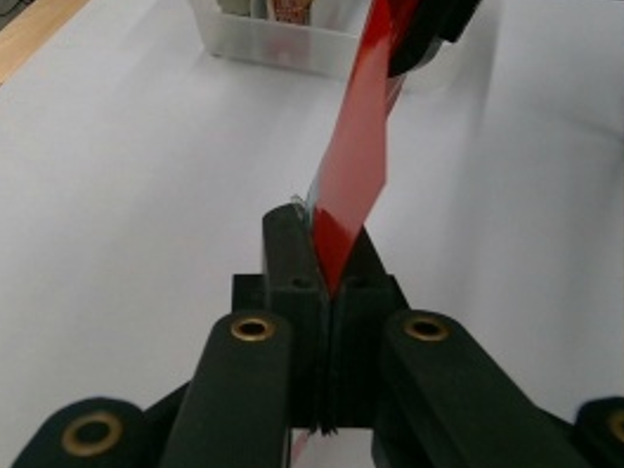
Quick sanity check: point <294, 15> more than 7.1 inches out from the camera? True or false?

True.

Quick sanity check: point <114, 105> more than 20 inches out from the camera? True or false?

False.

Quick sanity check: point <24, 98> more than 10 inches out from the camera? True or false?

True.

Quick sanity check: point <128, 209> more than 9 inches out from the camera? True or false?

True.

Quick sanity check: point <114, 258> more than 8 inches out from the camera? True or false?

True.

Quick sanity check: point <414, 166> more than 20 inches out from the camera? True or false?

False.

